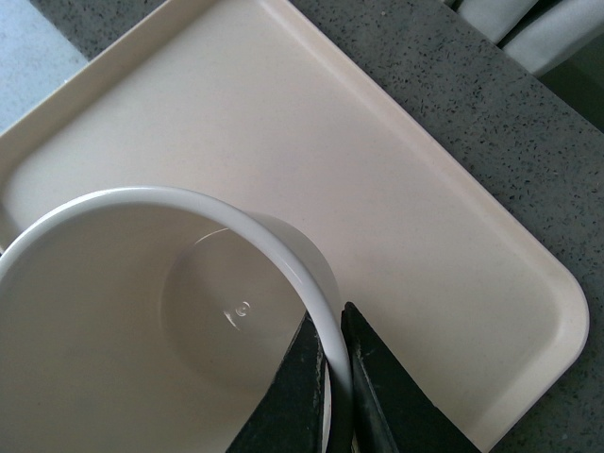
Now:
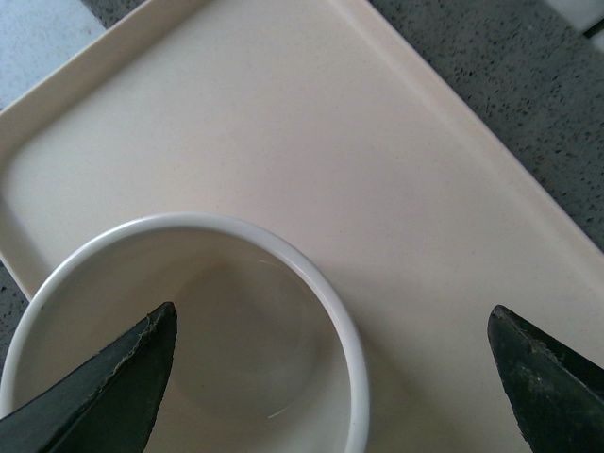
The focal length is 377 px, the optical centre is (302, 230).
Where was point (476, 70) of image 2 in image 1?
[410, 78]
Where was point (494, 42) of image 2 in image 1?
[424, 54]
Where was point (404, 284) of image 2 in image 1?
[359, 260]
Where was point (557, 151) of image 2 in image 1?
[481, 142]
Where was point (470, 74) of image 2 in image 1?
[406, 81]
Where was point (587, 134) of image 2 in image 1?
[505, 126]
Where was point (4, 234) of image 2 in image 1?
[7, 239]
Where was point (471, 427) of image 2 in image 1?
[423, 378]
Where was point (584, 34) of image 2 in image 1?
[497, 45]
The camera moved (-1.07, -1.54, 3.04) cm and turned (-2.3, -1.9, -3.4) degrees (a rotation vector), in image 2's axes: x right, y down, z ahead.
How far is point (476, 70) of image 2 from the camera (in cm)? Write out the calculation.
In image 1: (410, 78)
Lens distortion: small
Corrected for the turn = (410, 78) rotated by (2.3, 1.9, 3.4) degrees = (435, 66)
Parallax in x = 435 − 476 = -41 px
Pixels from centre = 435 − 302 = 133 px
Depth = (focal length × move right − pixels from centre × move ahead) / parallax = (377 × (-1.07) − 133 × 3.04) / (-41) = (-403.39 − 404.32) / (-41) = -807.71 / (-41) = 19.7 cm
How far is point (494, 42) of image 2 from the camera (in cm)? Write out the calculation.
In image 1: (424, 54)
Lens distortion: small
Corrected for the turn = (424, 54) rotated by (2.3, 1.9, 3.4) degrees = (452, 41)
Parallax in x = 452 − 494 = -42 px
Pixels from centre = 452 − 302 = 150 px
Depth = (focal length × move right − pixels from centre × move ahead) / parallax = (377 × (-1.07) − 150 × 3.04) / (-42) = (-403.39 − 456) / (-42) = -859.39 / (-42) = 20.5 cm
